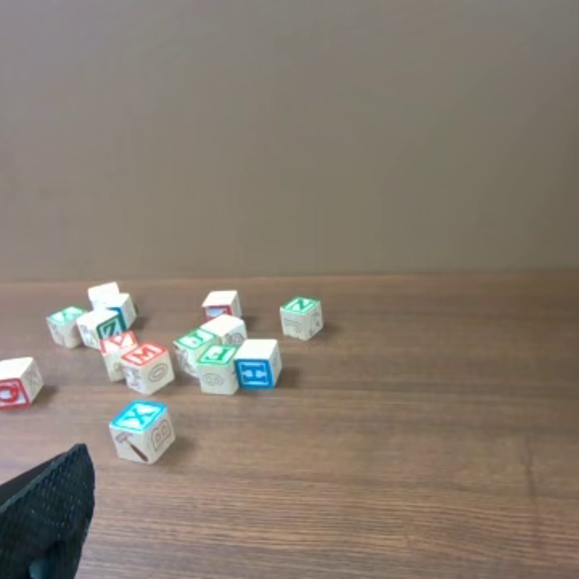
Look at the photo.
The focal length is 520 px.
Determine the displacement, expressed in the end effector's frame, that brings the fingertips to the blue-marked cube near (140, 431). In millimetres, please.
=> Go 141 mm to the left, 165 mm down and 208 mm forward.
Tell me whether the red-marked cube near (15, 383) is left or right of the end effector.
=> It's left for the red-marked cube near (15, 383).
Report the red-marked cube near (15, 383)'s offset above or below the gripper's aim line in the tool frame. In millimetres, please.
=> The TCP, moving up or down in the gripper frame to center on the red-marked cube near (15, 383), needs to go 180 mm down.
